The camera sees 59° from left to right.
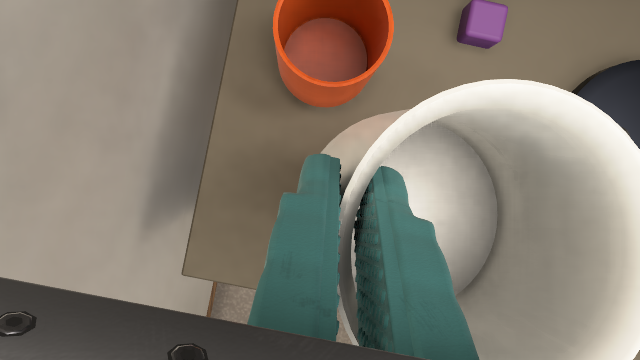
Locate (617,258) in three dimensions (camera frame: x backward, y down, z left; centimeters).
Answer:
(-17.7, 2.5, -9.4)

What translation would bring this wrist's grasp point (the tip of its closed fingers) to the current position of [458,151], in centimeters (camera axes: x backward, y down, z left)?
(-8.5, -1.8, -5.8)

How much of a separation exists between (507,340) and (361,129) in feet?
0.317

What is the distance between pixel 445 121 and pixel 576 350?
11.1 cm

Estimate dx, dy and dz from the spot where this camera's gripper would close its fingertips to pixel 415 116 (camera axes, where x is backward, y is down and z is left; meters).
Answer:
(0.032, -0.022, -0.017)

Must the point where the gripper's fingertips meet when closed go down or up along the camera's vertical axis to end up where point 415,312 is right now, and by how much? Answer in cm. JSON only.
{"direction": "down", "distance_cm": 2.0}

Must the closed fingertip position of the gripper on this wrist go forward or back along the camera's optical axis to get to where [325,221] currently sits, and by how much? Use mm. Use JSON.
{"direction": "back", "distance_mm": 52}

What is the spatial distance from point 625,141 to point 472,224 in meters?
0.118

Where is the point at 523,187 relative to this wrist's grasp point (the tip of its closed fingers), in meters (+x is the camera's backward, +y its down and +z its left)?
(-0.053, -0.001, -0.078)

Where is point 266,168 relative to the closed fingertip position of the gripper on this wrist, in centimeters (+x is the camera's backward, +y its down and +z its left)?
(-27.2, -1.4, 5.3)

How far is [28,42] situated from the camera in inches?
9.65

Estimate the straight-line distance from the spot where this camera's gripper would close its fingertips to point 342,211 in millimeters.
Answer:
34

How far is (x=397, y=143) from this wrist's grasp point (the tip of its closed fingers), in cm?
3.1

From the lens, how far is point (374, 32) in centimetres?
40.1

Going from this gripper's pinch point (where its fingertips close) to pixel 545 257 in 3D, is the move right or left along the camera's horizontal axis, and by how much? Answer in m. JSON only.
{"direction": "right", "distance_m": 0.080}

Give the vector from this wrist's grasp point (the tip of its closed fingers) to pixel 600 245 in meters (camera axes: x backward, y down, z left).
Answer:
(-0.001, 0.017, -0.084)

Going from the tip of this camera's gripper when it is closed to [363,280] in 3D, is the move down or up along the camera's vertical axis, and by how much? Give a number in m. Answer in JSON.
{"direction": "down", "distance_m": 0.021}

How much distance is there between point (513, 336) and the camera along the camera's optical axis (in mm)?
206

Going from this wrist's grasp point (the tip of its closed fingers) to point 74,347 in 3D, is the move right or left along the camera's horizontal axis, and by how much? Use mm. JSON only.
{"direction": "left", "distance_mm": 37}

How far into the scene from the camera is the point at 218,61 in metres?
0.709
